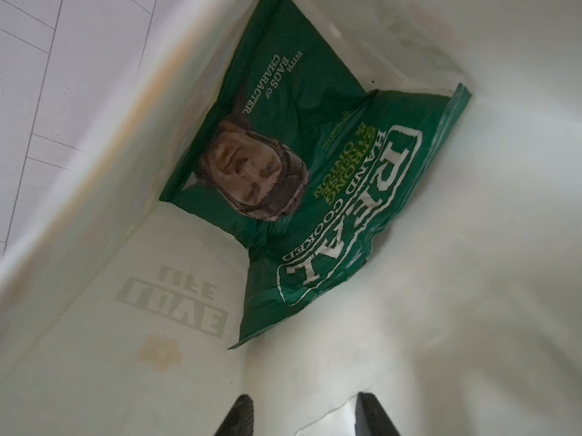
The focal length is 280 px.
### How far away from the viewer does the spot at (x=349, y=266) sit?
[A] 375 mm [B] 706 mm [C] 199 mm [D] 1331 mm
[C]

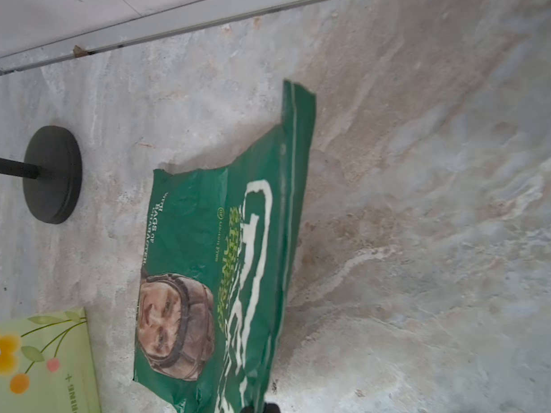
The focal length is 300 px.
### How far away from the viewer does the spot at (x=333, y=212) sit?
[A] 225 mm [B] 388 mm
[A]

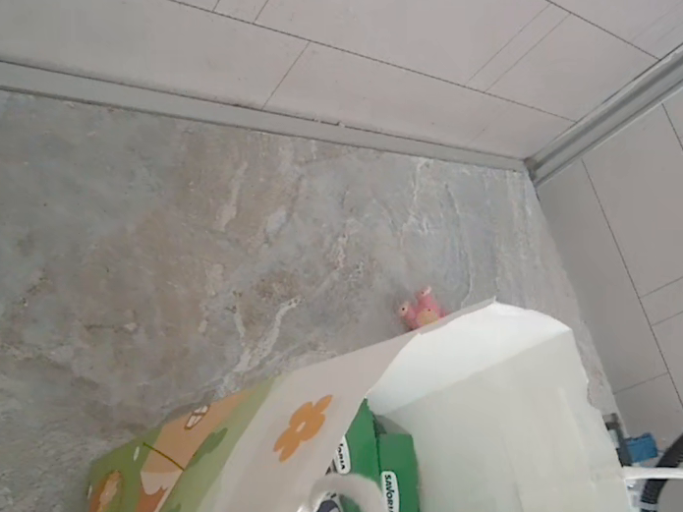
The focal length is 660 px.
### How far away from the viewer does the spot at (x=419, y=311) sit?
[A] 606 mm [B] 365 mm
[A]

